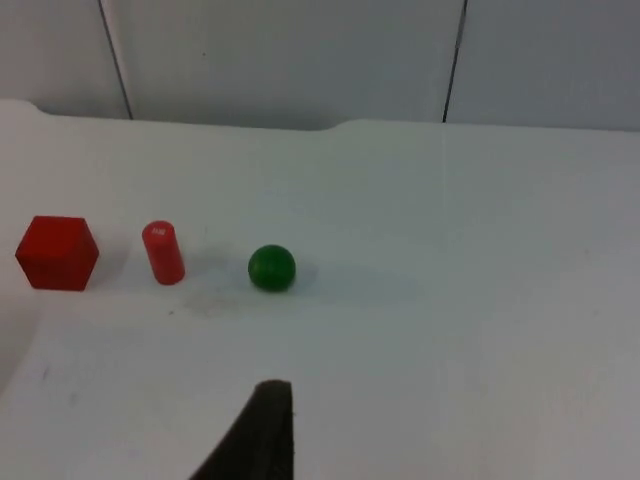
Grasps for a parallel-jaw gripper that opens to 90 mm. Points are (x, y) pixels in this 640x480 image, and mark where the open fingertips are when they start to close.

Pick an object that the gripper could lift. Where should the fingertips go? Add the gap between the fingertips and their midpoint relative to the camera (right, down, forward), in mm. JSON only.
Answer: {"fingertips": [[137, 261], [191, 247]], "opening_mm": 50, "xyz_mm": [-143, -2, 564]}

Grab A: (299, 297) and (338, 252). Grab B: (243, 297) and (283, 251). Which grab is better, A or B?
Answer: B

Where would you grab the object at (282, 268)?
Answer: [[238, 281], [307, 274]]

